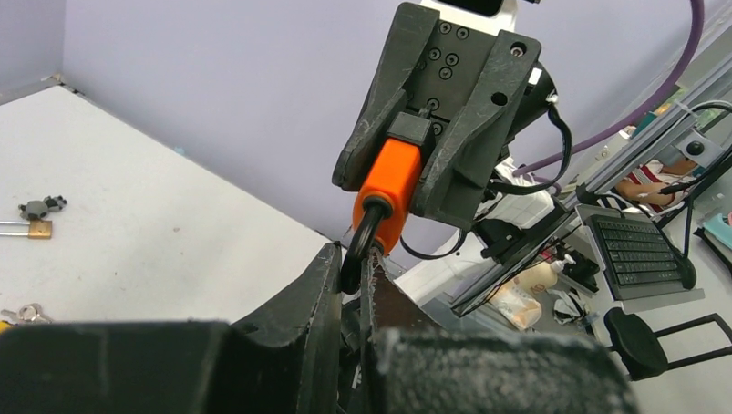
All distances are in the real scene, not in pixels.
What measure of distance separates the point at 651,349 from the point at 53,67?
7.425 feet

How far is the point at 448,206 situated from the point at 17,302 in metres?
0.606

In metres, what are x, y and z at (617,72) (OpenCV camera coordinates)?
(0.448, -0.240, 0.696)

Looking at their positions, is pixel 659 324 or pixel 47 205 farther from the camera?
pixel 659 324

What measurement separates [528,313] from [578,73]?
0.600m

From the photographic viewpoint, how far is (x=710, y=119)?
60.5 centimetres

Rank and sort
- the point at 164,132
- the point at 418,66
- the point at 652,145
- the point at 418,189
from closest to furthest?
the point at 418,189 → the point at 418,66 → the point at 652,145 → the point at 164,132

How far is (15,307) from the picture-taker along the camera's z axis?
0.508m

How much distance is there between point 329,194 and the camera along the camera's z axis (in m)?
0.888

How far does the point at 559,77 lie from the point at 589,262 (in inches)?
34.44

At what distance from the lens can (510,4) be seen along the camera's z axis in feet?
0.710

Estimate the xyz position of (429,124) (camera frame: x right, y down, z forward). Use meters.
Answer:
(0.026, -0.033, 0.160)

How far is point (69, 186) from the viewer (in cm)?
66.2

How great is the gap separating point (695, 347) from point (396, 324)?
7.975 feet

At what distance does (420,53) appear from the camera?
0.622 feet

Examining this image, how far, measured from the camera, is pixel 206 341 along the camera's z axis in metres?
0.033

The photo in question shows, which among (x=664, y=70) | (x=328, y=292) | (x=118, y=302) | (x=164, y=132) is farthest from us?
(x=164, y=132)

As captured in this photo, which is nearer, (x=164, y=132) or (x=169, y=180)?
(x=169, y=180)

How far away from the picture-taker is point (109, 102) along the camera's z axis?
86.3cm

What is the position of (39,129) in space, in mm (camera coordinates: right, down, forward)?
(-591, -140, 708)

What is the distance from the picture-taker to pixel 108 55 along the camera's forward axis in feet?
2.634

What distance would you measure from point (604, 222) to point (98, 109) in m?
1.005

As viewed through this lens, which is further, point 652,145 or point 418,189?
point 652,145
